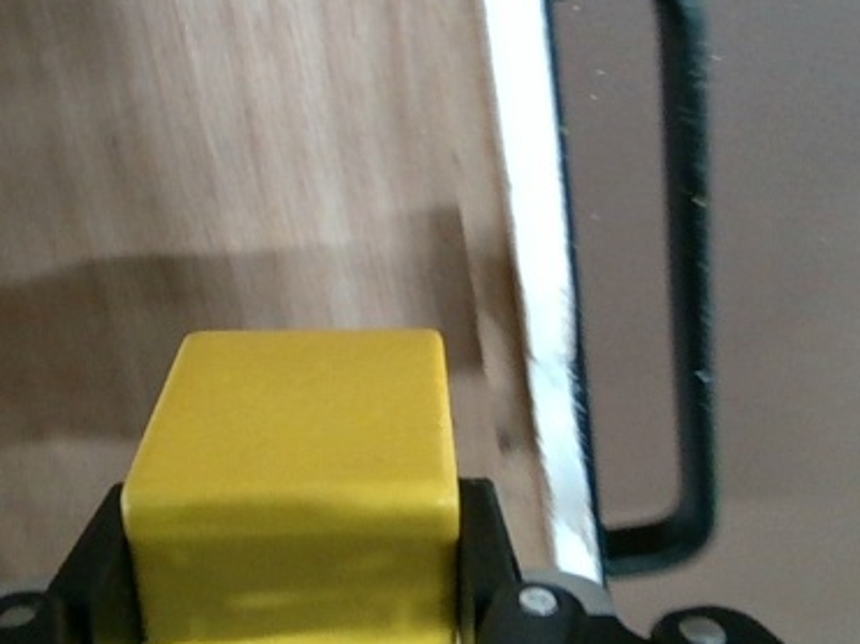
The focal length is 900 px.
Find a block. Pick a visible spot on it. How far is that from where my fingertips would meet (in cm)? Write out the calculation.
Where the fingertips would meet: pixel (301, 522), depth ≈ 16.4 cm
Block: pixel (290, 492), depth ≈ 13.7 cm
Ahead = object depth − fingertip depth = 13.7 − 16.4 = -2.7 cm
Right of the fingertips ≈ 0.0 cm
Down from the fingertips ≈ -1.4 cm
Distance = √(ahead² + right² + down²) = √((-2.7)² + 0.0² + (-1.4)²) = 3.0 cm
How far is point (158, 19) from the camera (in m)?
0.197
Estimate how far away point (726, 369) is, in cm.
39.9
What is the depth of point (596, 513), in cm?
21.4
